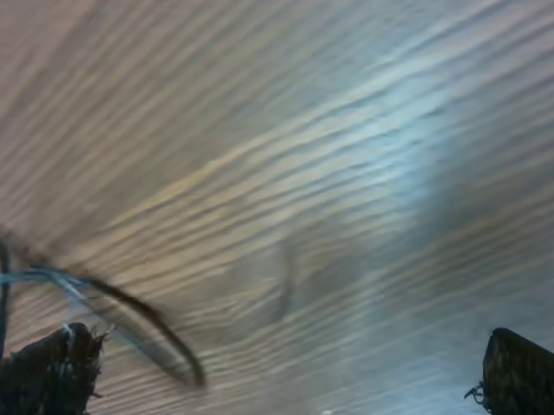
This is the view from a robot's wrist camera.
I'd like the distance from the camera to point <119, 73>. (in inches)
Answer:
Estimated at 8.8 in.
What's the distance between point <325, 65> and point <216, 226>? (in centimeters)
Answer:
I'd say 9.8 cm.
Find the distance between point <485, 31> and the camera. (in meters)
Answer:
Roughly 0.154 m from the viewpoint.
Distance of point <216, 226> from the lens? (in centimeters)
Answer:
Point <216, 226> sits about 21.0 cm away.
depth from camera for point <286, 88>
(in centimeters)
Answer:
18.8 cm or so.
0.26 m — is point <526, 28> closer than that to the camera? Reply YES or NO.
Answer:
YES
